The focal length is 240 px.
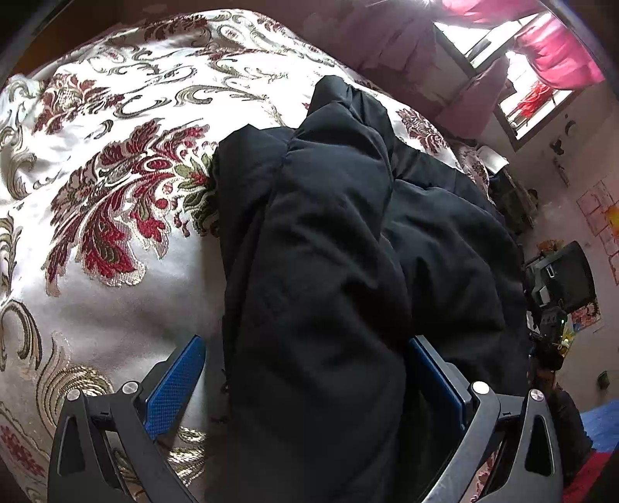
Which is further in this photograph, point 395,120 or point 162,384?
point 395,120

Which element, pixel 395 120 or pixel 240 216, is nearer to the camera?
pixel 240 216

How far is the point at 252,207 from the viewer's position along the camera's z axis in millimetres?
106

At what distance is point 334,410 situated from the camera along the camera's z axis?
0.071m

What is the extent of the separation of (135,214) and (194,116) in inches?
5.02

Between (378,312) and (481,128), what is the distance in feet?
5.506

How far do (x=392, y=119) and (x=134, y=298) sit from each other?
541 millimetres

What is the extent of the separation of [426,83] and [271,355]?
4.643 ft

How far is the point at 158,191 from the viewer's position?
0.110 metres

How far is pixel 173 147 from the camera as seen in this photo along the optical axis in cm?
13.3

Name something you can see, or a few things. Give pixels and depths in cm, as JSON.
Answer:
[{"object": "large black padded garment", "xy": [348, 252], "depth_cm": 9.0}]

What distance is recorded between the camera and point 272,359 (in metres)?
0.075

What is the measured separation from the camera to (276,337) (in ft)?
0.252

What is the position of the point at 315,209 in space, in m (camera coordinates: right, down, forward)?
(0.004, -0.023, 0.091)

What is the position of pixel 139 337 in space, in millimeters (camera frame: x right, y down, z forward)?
(-66, 27, 76)

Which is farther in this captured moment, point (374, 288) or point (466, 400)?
point (374, 288)

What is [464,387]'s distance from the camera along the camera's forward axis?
64mm

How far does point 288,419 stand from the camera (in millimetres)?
68
